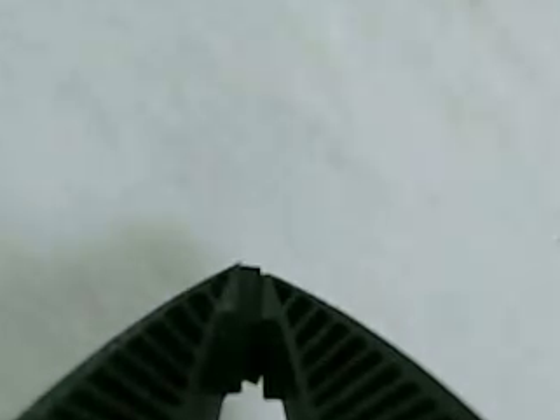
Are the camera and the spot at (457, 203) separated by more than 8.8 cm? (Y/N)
Y
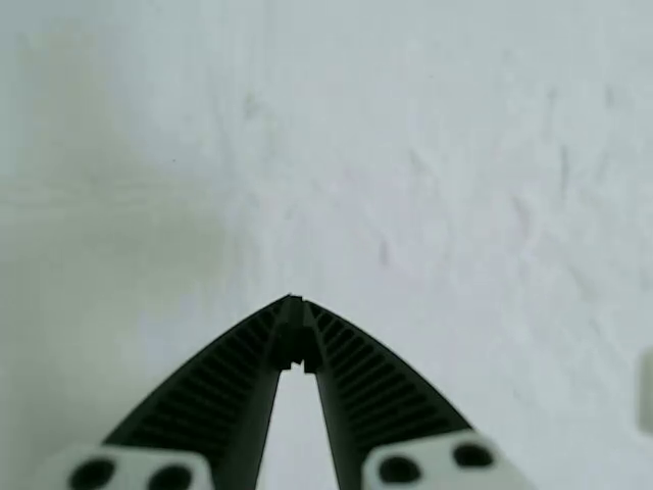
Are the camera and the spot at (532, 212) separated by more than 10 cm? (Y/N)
Y
